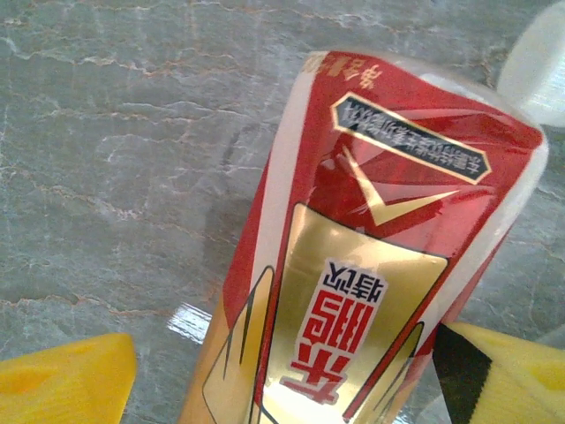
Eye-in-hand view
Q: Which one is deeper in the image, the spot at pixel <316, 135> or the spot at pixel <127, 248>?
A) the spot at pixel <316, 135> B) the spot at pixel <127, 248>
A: B
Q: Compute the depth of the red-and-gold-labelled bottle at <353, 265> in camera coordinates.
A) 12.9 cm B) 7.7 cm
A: B
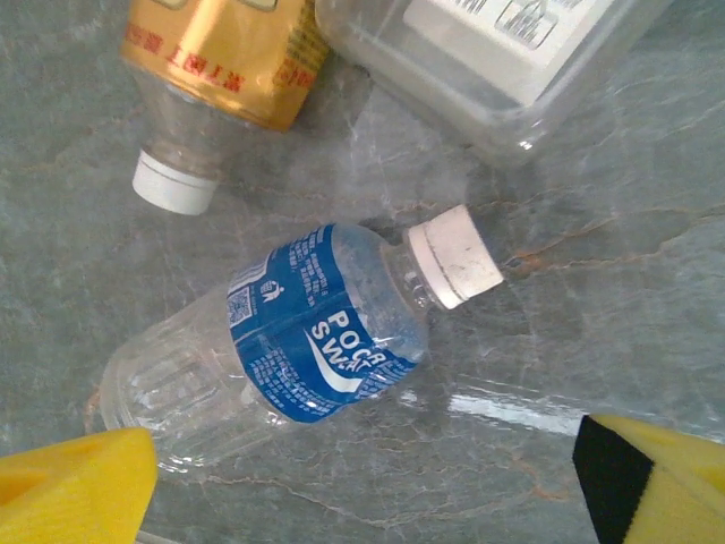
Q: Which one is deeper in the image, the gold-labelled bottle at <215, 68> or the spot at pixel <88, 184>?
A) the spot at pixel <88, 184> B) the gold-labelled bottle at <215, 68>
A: A
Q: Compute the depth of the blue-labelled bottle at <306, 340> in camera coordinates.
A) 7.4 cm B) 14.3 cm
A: B
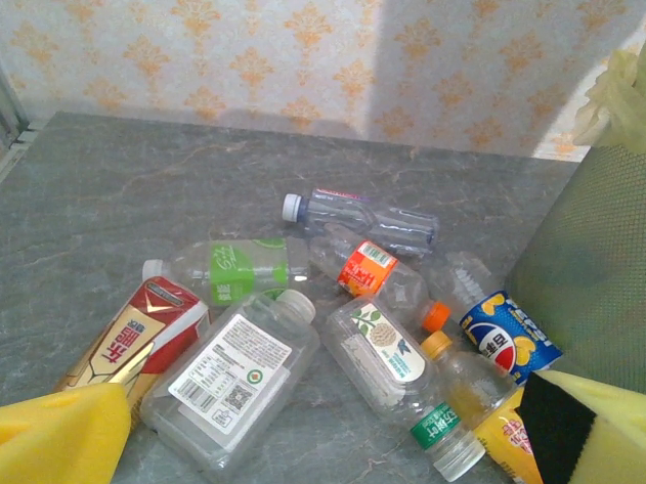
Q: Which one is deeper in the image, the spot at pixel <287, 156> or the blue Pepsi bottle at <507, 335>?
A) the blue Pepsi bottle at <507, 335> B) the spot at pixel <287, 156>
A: B
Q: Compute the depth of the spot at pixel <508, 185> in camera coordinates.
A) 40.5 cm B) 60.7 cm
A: B
